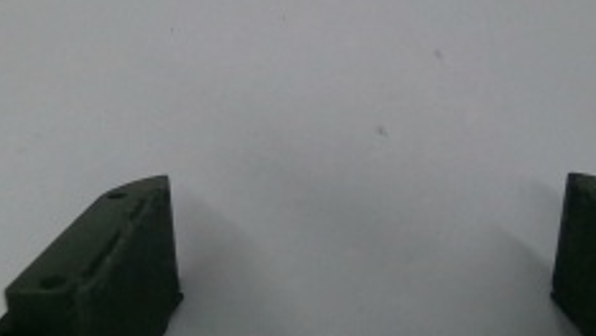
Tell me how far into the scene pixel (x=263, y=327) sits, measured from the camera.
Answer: It's roughly 10.9 centimeters from the lens.
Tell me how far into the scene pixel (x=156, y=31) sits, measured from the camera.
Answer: It's roughly 14.0 centimeters from the lens.
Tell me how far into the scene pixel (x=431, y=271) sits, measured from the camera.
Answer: It's roughly 11.4 centimeters from the lens.
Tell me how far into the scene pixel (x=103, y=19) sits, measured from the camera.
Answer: It's roughly 14.2 centimeters from the lens.
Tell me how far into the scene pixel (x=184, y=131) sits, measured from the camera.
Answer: It's roughly 12.8 centimeters from the lens.
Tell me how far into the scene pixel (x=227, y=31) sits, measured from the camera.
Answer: It's roughly 14.0 centimeters from the lens.
